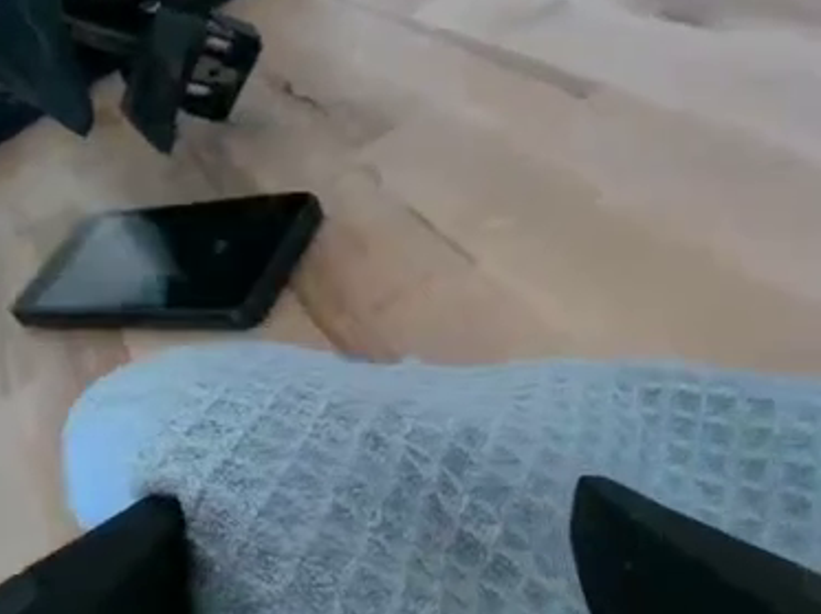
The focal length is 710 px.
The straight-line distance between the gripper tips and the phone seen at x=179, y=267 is 227 mm.
